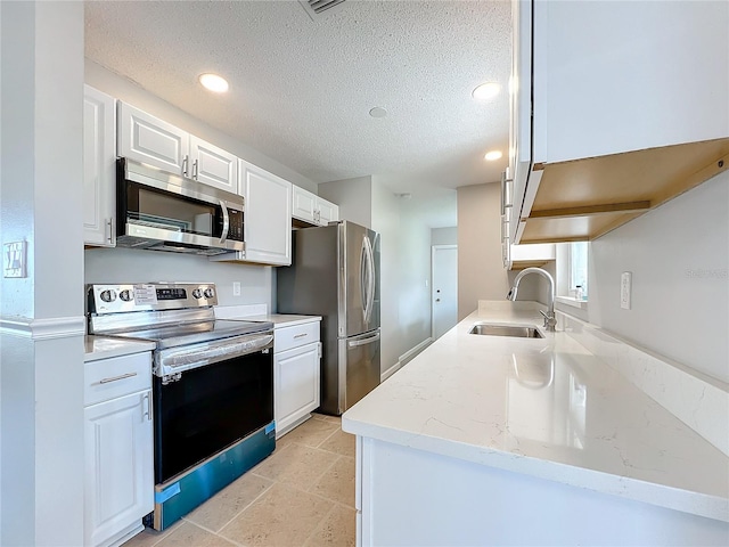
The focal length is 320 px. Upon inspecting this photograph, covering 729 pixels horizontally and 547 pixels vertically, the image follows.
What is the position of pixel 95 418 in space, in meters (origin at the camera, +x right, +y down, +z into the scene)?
(-1.05, 0.56, 1.23)

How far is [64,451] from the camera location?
1089 millimetres

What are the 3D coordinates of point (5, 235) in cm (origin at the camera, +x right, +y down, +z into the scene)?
(-131, -14, 114)

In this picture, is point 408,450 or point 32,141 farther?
point 32,141

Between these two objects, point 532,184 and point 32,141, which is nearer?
point 532,184

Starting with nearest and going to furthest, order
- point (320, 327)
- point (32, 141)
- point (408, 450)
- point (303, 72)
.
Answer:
point (408, 450) → point (32, 141) → point (303, 72) → point (320, 327)

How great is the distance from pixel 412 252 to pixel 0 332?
4.50 m

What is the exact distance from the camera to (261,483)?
1785 millimetres

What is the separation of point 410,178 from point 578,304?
230cm

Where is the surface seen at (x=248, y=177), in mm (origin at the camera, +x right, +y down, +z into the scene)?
(-856, -713, 2334)

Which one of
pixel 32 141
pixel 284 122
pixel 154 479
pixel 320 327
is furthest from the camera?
pixel 320 327

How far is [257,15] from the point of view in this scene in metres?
1.41

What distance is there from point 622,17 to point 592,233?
3.32 ft

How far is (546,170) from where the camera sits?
61 cm

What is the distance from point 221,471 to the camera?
5.58 feet

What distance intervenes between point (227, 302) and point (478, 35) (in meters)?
2.34

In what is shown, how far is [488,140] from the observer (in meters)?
2.58

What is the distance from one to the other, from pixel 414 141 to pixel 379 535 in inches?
102

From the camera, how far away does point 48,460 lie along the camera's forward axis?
105 centimetres

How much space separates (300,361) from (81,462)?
143 centimetres

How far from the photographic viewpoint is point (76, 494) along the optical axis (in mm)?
1126

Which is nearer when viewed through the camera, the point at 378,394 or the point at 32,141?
the point at 378,394

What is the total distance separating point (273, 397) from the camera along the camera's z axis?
7.08 ft
